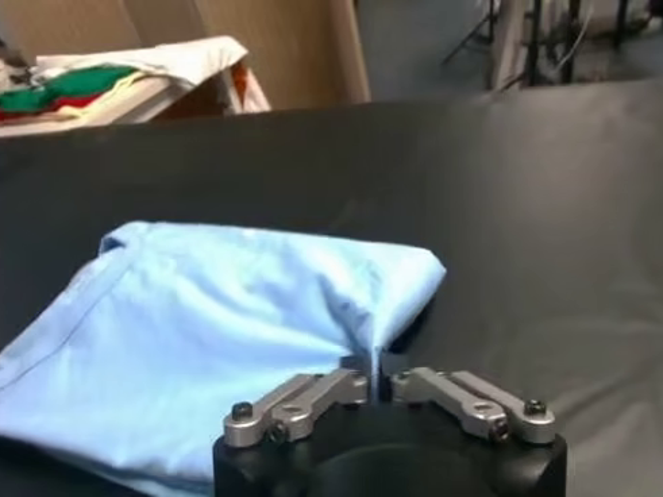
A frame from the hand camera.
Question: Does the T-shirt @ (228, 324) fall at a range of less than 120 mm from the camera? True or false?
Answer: false

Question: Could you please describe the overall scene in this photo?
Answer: A two-fingered gripper with silver metal links is pinching part of a light blue cloth item on a black surface. In the background, white, green, red and yellow fabrics are piled on a light-coloured surface, and dark stand-like legs are visible at the upper right.

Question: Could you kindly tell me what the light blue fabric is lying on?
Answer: A black surface

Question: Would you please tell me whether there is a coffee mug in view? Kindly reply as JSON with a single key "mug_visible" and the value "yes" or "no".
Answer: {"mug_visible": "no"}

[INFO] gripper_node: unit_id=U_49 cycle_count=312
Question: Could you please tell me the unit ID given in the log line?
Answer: U_49

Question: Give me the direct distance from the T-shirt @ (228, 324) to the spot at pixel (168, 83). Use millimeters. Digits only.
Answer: 874

